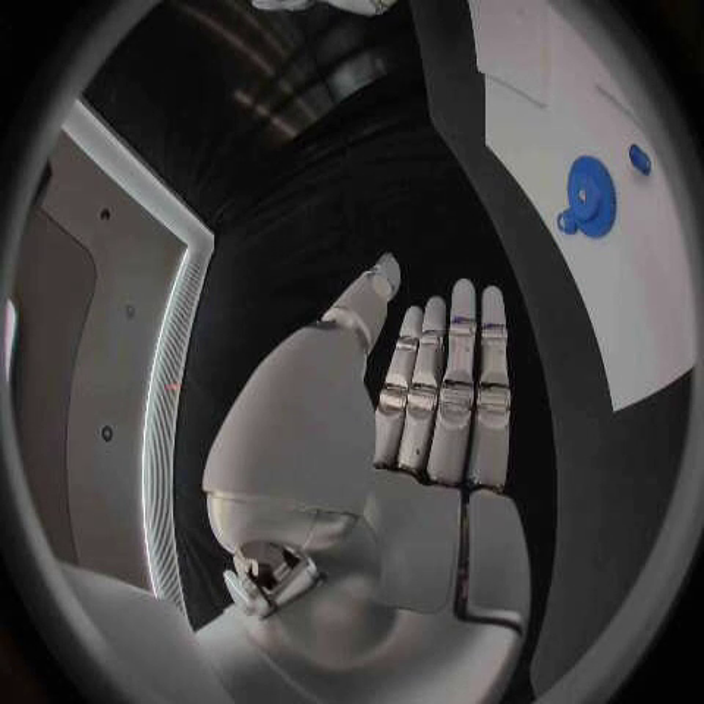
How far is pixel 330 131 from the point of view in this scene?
0.940m

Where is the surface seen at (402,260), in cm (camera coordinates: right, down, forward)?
(16.7, -26.4, 67.1)

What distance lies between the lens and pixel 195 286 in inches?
57.22

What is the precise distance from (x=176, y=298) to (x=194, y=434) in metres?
0.993

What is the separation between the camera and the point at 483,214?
568 mm

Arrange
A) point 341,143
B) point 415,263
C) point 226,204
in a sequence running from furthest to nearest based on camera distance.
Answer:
point 226,204 → point 341,143 → point 415,263

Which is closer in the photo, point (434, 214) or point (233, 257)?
point (434, 214)

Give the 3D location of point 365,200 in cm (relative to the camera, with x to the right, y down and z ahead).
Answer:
(4.8, -56.2, 81.9)

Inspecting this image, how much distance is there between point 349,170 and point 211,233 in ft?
5.499

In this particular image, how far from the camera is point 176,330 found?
1.269 meters

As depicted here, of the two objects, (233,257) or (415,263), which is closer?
(415,263)

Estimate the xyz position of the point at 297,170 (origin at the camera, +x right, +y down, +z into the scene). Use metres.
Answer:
(-0.408, -1.024, 1.154)

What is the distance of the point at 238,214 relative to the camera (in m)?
1.486

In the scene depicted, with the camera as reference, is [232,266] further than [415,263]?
Yes

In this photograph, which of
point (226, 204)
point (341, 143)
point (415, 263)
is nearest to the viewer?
point (415, 263)

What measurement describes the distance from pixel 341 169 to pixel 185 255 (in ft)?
5.320

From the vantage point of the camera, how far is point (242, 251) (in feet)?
4.033

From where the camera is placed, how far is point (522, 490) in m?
0.343

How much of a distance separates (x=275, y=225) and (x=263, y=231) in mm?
120

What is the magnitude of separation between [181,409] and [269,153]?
1662 mm

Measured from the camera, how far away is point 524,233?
20.6 cm

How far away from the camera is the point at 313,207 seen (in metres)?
0.973

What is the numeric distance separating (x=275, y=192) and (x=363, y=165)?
2.419 feet
